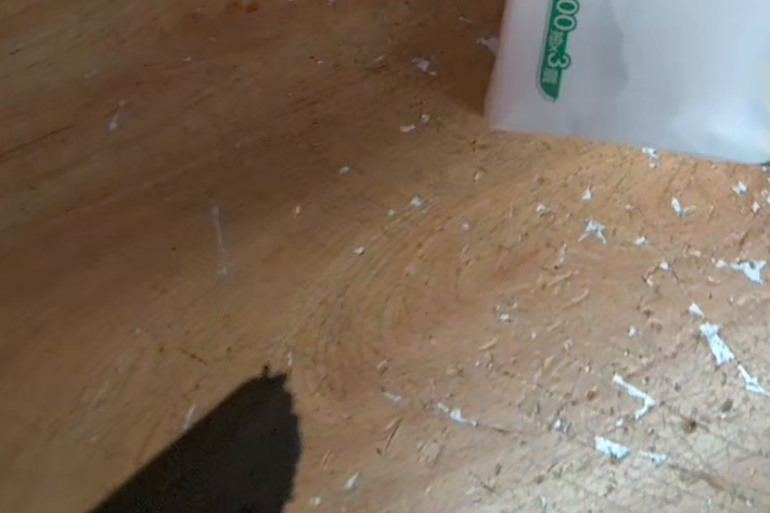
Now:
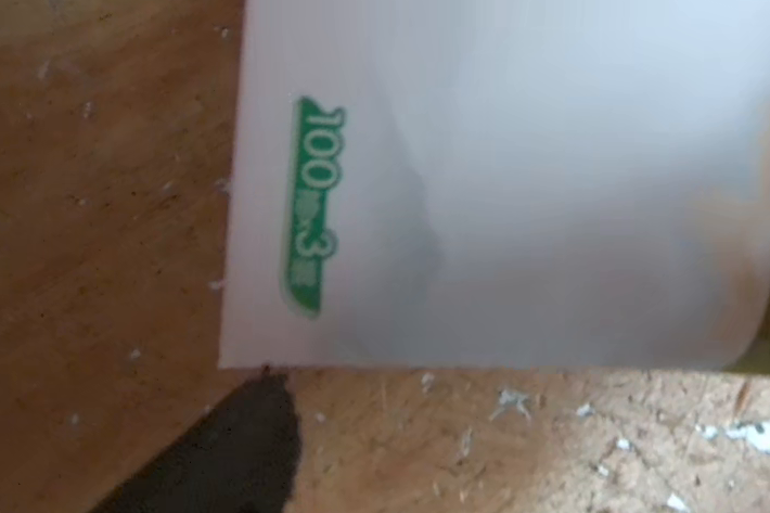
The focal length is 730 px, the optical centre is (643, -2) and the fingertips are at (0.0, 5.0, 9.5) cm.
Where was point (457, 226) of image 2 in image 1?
[637, 60]
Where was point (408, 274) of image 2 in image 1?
[608, 84]
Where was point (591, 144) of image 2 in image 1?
[710, 27]
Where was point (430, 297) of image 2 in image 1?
[618, 98]
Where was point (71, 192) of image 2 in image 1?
[313, 54]
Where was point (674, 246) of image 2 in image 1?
[749, 88]
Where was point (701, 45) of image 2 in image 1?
out of view
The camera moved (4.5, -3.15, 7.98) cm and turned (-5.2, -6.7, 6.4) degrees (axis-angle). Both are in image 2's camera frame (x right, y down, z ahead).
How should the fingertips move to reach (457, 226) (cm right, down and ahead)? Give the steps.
Same point in image 1: (637, 60)
Lens distortion: small
With the camera's turn undone = (637, 60) rotated by (5.2, 6.7, -6.4) degrees = (726, -11)
Shift in x = 726 − 457 = 269 px
Pixels from centre = 726 − 643 = 83 px
Depth = (focal length × move right − pixels from centre × move ahead) ÷ shift = (730 × 4.5 − 83 × 7.98) ÷ 269 = (3285 − 662.34) ÷ 269 = 2622.66 ÷ 269 = 9.7 cm
Right of the camera ≈ -2.5 cm
Down from the camera ≈ 2.8 cm
From the fingertips = (right, down, depth) − fingertips = (-2.5, 2.8, 9.7) − (0.0, 5.0, 9.5) = (-2.5, -2.2, 0.2) cm
Between the fingers? no
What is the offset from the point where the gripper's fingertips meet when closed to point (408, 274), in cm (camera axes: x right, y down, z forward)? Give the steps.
Same point in image 1: (608, 84)
Lens distortion: small
With the camera's turn undone = (608, 84) rotated by (5.2, 6.7, -6.4) degrees = (699, 16)
Shift in x = 699 − 408 = 291 px
Pixels from centre = 699 − 643 = 56 px
Depth = (focal length × move right − pixels from centre × move ahead) ÷ shift = (730 × 4.5 − 56 × 7.98) ÷ 291 = (3285 − 446.88) ÷ 291 = 2838.12 ÷ 291 = 9.8 cm
Right of the camera ≈ -3.1 cm
Down from the camera ≈ 3.5 cm
From the fingertips = (right, down, depth) − fingertips = (-3.1, 3.5, 9.8) − (0.0, 5.0, 9.5) = (-3.1, -1.5, 0.3) cm
Between the fingers? maybe
